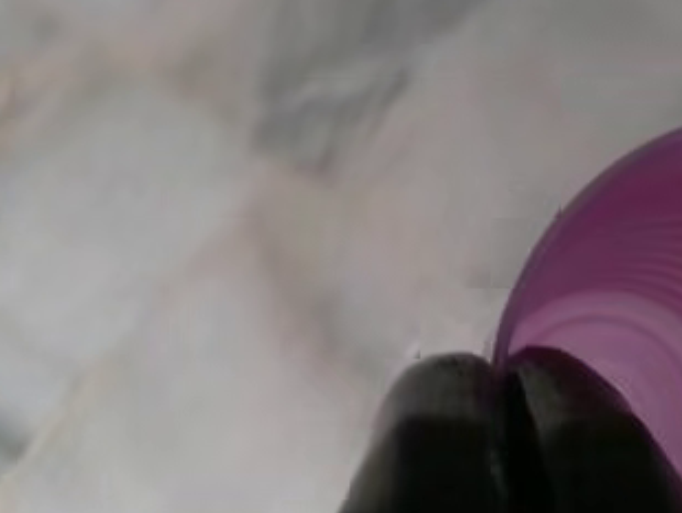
what is distance of the point at [555, 381] to the camera
Roughly is fine. Looks like 83 mm.
Could you figure out which of the point at [628, 417] and the point at [375, 60] is farther away? The point at [375, 60] is the farther one.
Estimate depth: the point at [346, 406]. Roughly is fine. The point at [346, 406] sits about 671 mm away.
How far is the point at [628, 417] away from the point at [555, 381]? Roughly is fine. ~11 mm
